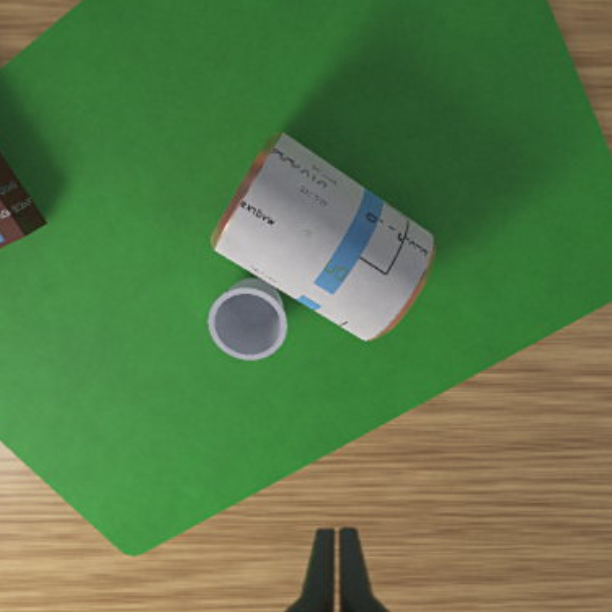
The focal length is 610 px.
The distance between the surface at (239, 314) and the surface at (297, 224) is 4 inches.
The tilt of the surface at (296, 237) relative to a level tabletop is 4 degrees.
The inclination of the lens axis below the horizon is 68 degrees.
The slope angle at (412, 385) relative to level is 0 degrees.
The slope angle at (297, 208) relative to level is 25 degrees.
